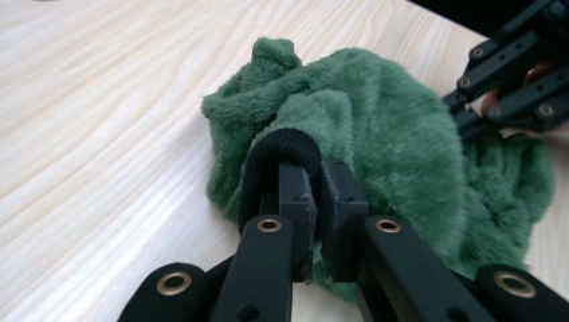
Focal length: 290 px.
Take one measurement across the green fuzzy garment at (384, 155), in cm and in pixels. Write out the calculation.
True size ≈ 22.1 cm
Endpoints: (203, 111), (550, 196)
Size in the image = √((550 - 203)² + (196 - 111)²) = 357 px
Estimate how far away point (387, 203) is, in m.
0.125
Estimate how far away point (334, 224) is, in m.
0.079
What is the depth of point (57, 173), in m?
0.167
